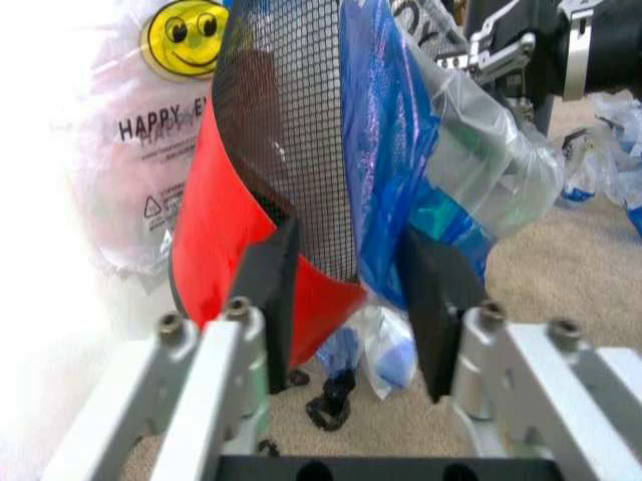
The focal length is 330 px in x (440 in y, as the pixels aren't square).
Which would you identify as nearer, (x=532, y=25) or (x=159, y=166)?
(x=532, y=25)

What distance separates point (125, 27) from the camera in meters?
0.315

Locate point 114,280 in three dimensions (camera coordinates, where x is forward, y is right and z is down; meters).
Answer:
(0.392, -0.247, 0.034)

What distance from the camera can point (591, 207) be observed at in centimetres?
80.5

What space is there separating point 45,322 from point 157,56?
0.247m

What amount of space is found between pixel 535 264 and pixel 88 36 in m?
0.782

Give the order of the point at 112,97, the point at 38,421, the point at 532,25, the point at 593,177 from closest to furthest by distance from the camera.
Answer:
1. the point at 532,25
2. the point at 112,97
3. the point at 38,421
4. the point at 593,177

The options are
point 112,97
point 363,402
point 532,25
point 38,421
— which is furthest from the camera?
point 363,402

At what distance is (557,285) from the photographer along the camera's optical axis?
0.621 m

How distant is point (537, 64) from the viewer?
0.252 metres

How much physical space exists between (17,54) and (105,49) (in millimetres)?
64

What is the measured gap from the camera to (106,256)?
0.323m

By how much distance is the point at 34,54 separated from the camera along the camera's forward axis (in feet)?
0.887

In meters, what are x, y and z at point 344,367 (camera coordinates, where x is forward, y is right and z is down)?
(0.477, 0.038, 0.137)

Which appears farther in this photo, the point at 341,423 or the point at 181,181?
the point at 341,423

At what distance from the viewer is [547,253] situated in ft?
2.283

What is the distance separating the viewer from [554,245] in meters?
0.713

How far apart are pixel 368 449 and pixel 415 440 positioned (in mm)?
64

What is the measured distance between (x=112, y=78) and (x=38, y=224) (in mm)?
137

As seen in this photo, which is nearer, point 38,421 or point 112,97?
point 112,97

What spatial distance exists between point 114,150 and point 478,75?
0.340m

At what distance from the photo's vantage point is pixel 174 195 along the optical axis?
0.363 metres

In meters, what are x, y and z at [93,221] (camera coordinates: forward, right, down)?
(0.313, -0.218, -0.015)
